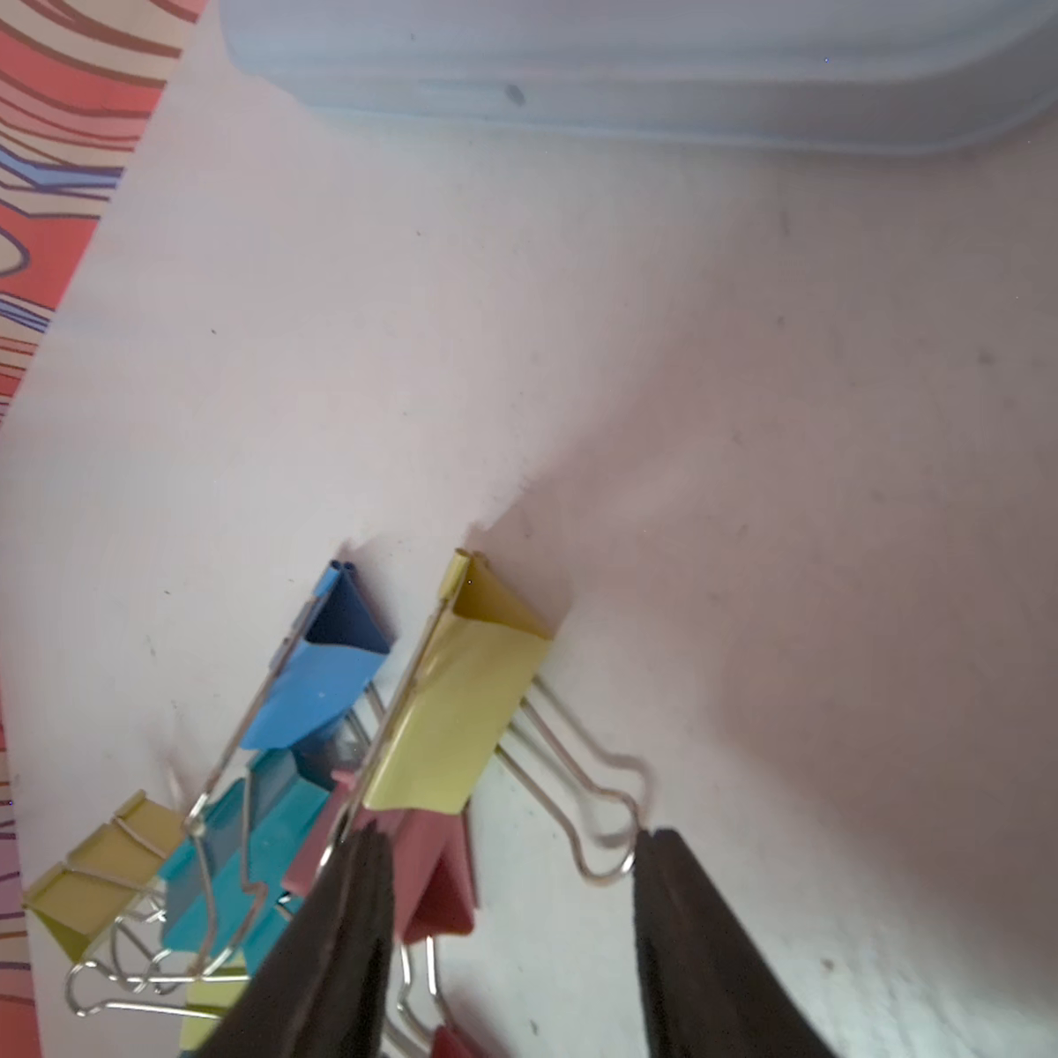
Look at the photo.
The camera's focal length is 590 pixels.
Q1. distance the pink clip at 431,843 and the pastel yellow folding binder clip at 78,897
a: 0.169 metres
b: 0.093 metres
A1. a

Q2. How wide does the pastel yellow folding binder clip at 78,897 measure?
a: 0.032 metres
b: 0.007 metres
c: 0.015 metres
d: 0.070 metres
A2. a

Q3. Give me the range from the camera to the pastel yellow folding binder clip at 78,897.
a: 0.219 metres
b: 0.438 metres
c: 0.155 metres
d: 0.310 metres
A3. a

